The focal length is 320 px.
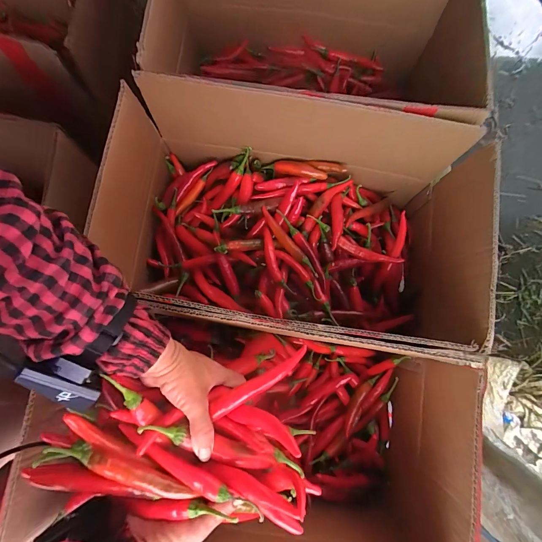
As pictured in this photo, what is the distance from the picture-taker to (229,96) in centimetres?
46.4

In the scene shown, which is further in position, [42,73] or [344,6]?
[344,6]

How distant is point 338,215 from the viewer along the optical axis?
21.83 inches

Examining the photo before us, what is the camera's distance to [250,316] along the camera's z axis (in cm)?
38.8

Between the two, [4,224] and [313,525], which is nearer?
[4,224]

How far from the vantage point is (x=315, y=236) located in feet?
1.878

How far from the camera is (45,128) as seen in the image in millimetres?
478

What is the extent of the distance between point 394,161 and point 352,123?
0.124m

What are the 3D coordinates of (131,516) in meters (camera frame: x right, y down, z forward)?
(-0.142, 0.251, 0.328)

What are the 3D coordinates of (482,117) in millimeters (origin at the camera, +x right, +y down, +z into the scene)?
(292, -212, 443)

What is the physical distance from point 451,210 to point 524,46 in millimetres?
2030

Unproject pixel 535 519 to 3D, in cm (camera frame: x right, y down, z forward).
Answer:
(61.3, 57.6, 74.2)

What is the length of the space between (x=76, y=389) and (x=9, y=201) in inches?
6.59

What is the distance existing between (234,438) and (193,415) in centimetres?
6.7

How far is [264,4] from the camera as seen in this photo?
2.197 feet

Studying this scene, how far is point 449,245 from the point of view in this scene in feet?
1.688

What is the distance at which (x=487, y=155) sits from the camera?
441 mm

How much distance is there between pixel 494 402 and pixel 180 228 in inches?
63.45

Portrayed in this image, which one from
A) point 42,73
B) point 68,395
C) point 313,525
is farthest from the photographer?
point 42,73

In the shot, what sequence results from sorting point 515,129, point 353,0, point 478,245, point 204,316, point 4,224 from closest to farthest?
1. point 4,224
2. point 204,316
3. point 478,245
4. point 353,0
5. point 515,129

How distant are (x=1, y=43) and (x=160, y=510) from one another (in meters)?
0.726

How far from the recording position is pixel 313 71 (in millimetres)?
730

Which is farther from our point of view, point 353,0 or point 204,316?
point 353,0
